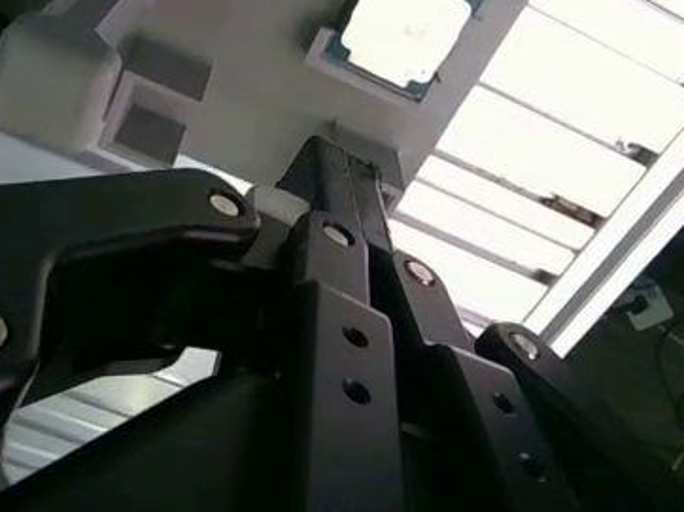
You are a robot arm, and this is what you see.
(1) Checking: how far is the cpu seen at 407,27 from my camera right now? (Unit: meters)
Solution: 0.303
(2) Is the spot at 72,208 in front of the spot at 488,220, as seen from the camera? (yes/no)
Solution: yes
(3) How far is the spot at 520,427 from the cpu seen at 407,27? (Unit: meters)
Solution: 0.239
